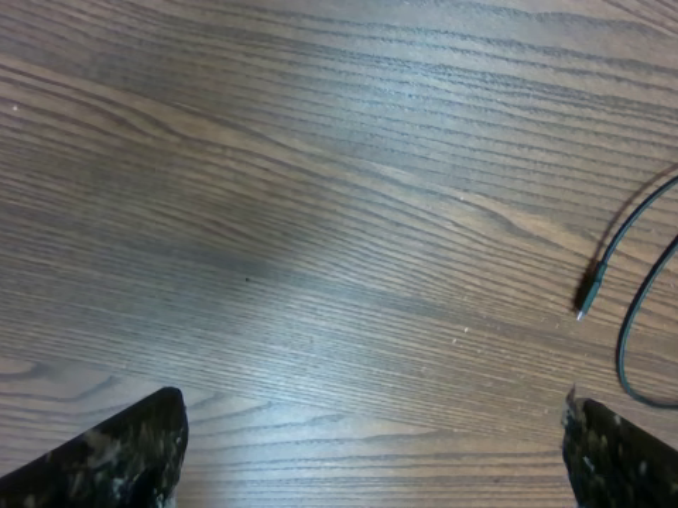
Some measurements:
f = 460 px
(1) Quick check: how far is the surface at [540, 69] from the surface at [102, 133] (inches)?
Solution: ~9.2 inches
(2) Length of the straight line joining the surface at [569, 305] and the surface at [538, 103] (inches)?
Solution: ~5.3 inches
(3) What distance is there between the surface at [271, 239] and the surface at [30, 194] (inches)?
Solution: ~4.8 inches
